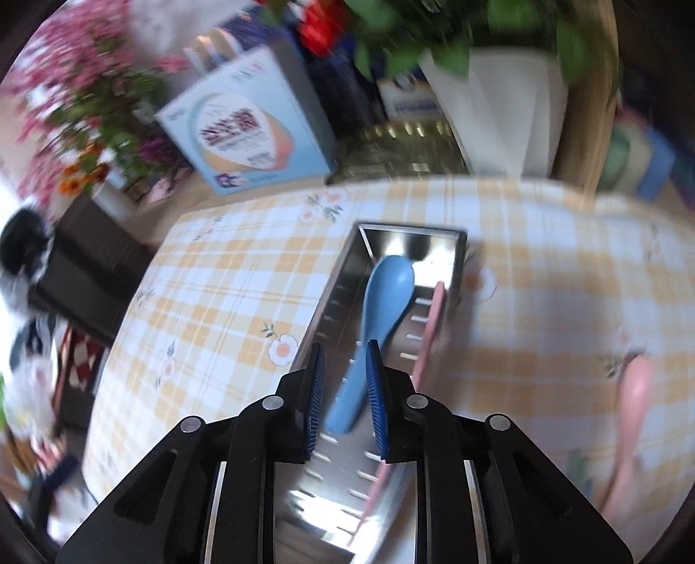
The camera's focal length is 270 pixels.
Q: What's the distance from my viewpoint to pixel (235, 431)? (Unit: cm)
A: approx. 6.2 cm
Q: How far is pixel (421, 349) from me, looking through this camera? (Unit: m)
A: approx. 0.191 m
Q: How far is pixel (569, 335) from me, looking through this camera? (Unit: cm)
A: approx. 15.4 cm
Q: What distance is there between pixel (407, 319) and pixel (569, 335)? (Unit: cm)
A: approx. 14.1 cm
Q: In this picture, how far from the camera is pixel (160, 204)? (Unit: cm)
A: approx. 68.4 cm
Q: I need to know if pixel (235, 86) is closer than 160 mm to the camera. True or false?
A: false
